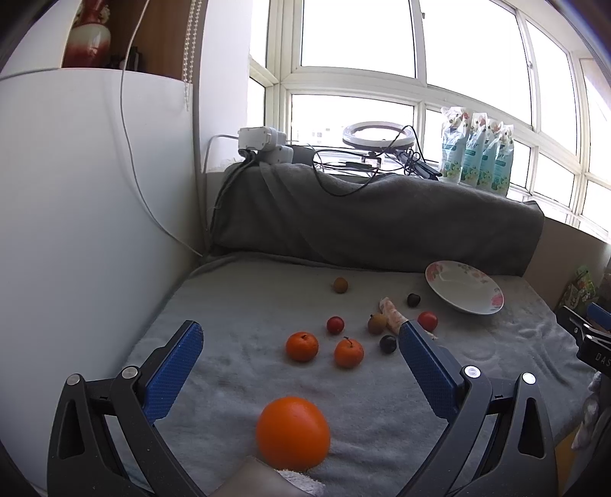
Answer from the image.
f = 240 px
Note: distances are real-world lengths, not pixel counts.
Q: distance between pixel <280, 195> and pixel <291, 375>? Answer: 12.2in.
Compute the depth of pixel <433, 355> in camera coordinates. Answer: 2.9in.
Which is nearer in depth, pixel <338, 330> or pixel <257, 133>? Answer: Pixel <338, 330>.
